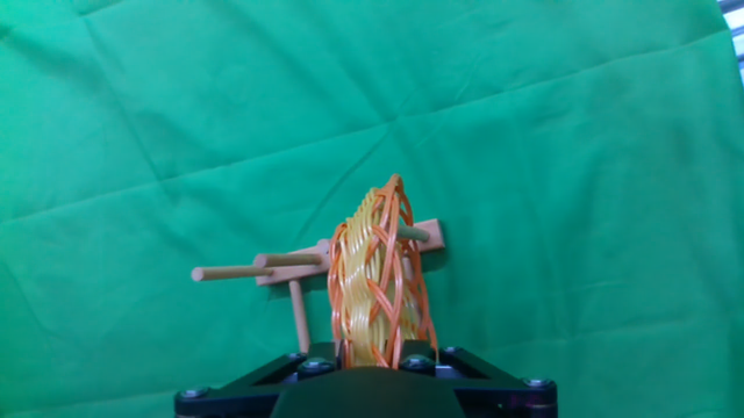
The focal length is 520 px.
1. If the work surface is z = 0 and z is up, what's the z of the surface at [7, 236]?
about 0.0cm
